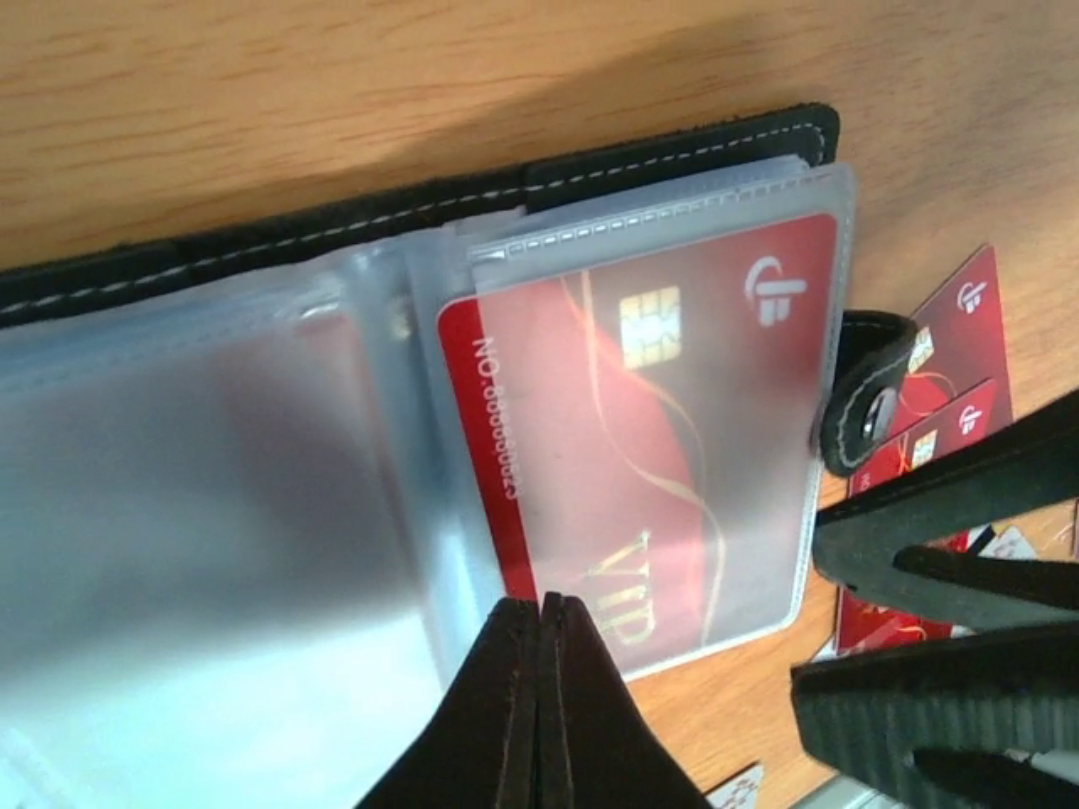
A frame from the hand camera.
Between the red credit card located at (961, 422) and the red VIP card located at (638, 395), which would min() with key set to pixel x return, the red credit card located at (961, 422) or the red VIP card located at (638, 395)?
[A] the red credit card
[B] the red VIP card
B

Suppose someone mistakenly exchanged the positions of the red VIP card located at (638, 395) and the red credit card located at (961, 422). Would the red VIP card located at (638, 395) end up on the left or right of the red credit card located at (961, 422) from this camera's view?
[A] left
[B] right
B

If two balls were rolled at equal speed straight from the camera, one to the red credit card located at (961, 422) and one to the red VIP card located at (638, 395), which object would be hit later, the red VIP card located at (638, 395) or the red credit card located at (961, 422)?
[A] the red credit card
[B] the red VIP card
A

